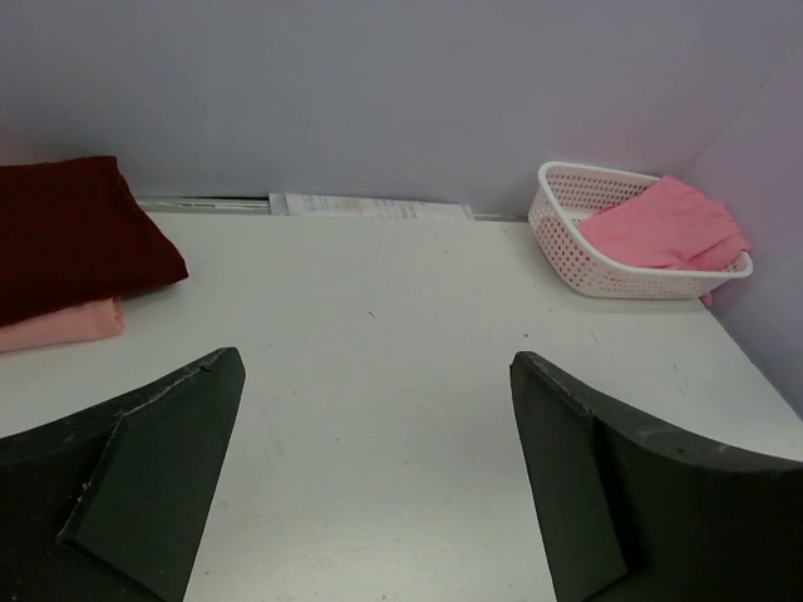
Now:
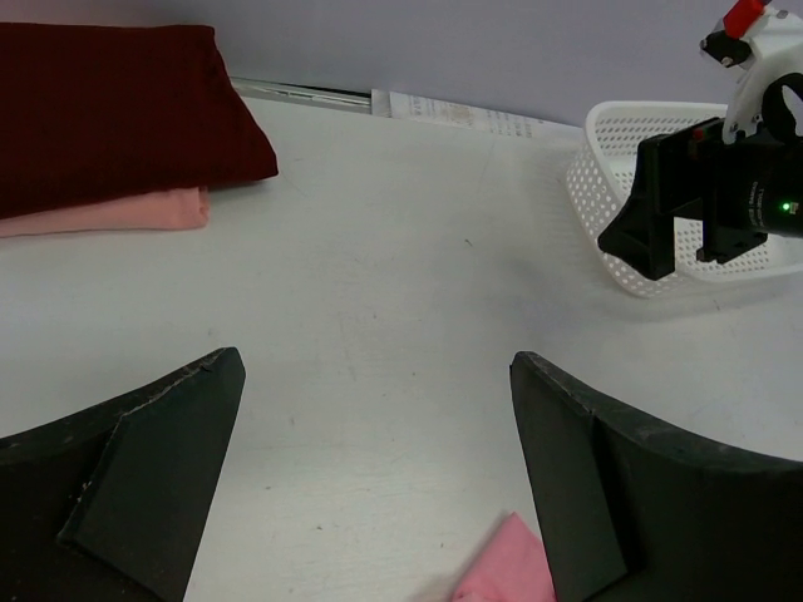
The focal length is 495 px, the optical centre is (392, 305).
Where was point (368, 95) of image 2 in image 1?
[266, 199]
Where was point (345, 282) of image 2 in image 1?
[262, 366]
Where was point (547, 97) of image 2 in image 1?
[424, 183]
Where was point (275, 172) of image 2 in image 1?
[185, 275]
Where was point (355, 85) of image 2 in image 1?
[253, 191]
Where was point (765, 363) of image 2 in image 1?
[643, 379]
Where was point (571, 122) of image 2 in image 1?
[450, 200]
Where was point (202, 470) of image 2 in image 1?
on the gripper
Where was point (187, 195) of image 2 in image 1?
[101, 306]
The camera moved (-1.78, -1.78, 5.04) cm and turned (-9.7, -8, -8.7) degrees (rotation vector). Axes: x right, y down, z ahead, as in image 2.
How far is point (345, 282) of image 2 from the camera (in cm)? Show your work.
Match in image 1: (262, 366)
Lens distortion: small
With the camera's turn undone = (262, 366) rotated by (9.7, 8, 8.7) degrees = (333, 267)
Shift in y = 267 − 282 = -15 px
Pixels from centre = 267 − 305 = -38 px
Depth = (focal length × move down − pixels from centre × move ahead) ÷ shift = (495 × (-1.78) − (-38) × 5.04) ÷ (-15) = (-881.1 − (-191.52)) ÷ (-15) = -689.58 ÷ (-15) = 46.0 cm
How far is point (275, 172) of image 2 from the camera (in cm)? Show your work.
Match in image 1: (185, 275)
Lens distortion: small
With the camera's turn undone = (185, 275) rotated by (9.7, 8, 8.7) degrees = (270, 167)
Shift in x = 270 − 275 = -5 px, too small to triangulate
Estimated depth ≈ 45.6 cm
